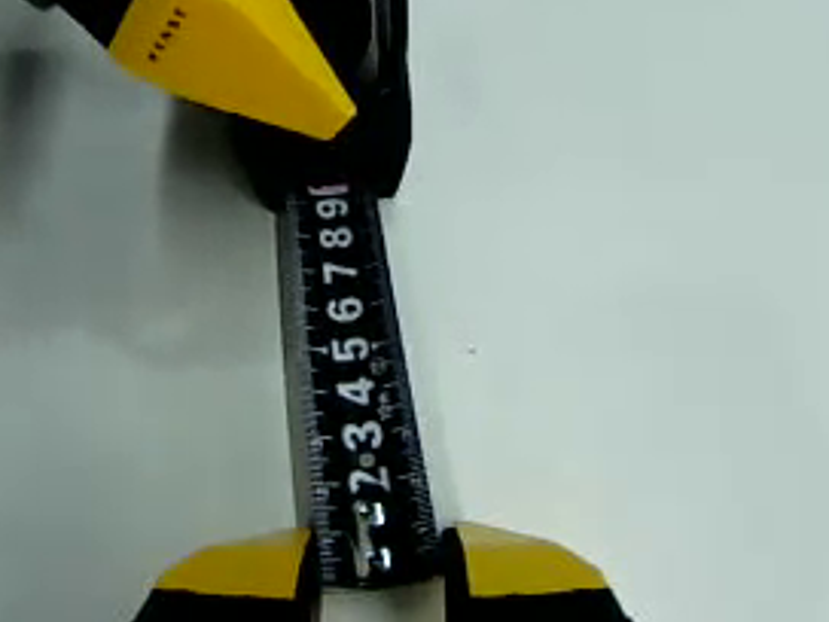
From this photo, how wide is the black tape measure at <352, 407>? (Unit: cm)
Approximately 2.4 centimetres.
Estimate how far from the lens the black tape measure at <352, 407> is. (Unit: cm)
I'd estimate 12.8 centimetres.
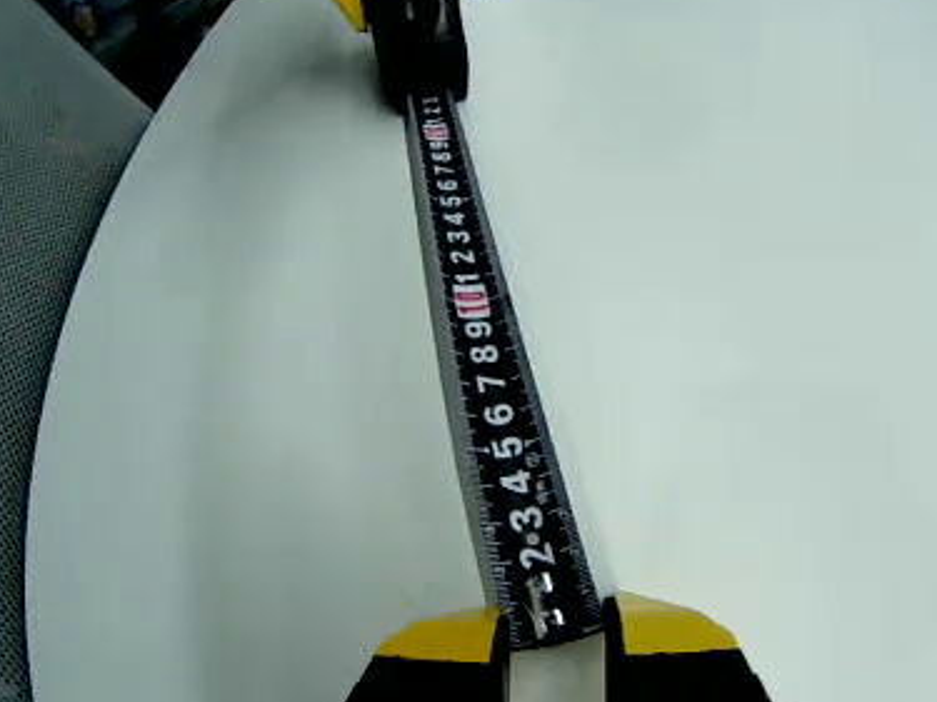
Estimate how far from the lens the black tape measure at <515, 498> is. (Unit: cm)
I'd estimate 12.8 centimetres.
